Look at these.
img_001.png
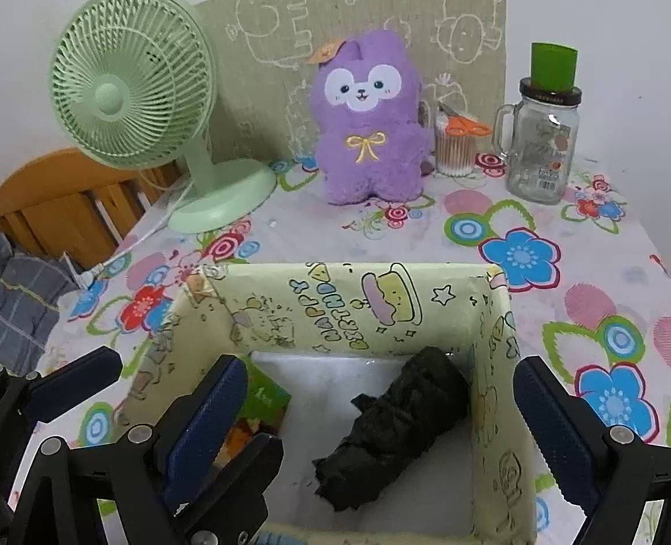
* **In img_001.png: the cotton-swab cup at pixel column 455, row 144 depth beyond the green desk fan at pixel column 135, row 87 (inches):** 5.2
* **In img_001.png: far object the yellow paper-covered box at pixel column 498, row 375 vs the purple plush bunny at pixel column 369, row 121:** purple plush bunny
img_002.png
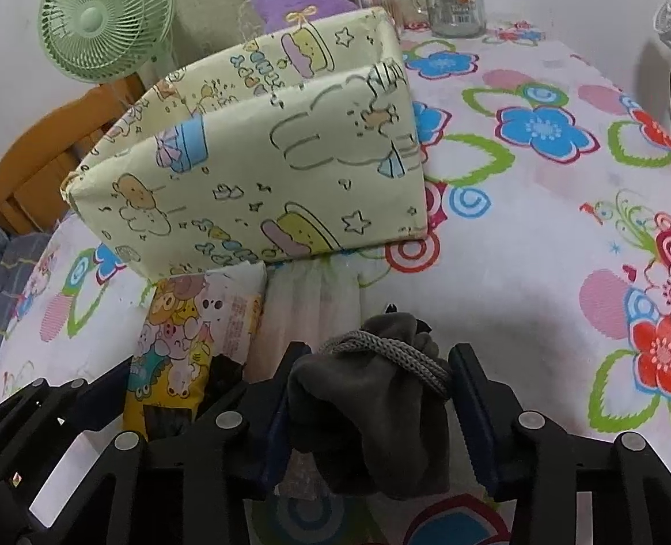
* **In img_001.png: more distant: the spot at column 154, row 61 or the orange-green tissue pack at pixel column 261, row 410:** spot at column 154, row 61
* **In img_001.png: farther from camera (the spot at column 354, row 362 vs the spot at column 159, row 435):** spot at column 354, row 362
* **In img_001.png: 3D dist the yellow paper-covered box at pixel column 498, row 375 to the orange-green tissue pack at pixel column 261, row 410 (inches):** 5.7
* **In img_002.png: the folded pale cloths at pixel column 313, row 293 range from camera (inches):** 7.2
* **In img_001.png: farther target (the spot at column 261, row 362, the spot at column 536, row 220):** spot at column 536, row 220
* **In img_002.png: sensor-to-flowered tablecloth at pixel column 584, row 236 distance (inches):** 6.0
